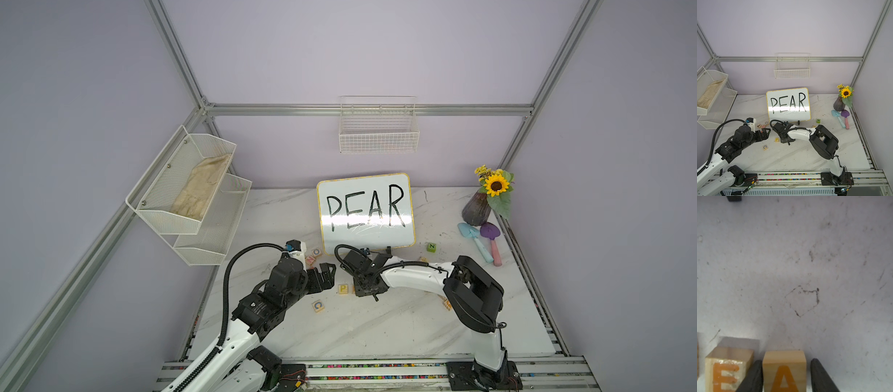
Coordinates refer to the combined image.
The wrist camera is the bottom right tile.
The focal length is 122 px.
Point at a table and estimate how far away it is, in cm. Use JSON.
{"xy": [802, 266], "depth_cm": 8.9}
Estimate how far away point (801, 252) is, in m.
0.087
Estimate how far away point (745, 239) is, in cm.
8.6
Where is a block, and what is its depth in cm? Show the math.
Position in the image: (784, 377)
Opposite edges: (763, 376), (806, 375)
Span in the image = √((806 − 763)² + (376 − 375)²) = 43 px
Actual span ≈ 2.9 cm
Depth = focal length × actual span ÷ span in the image = 122 × 2.9 ÷ 43 = 8.2 cm
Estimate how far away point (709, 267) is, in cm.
8.9
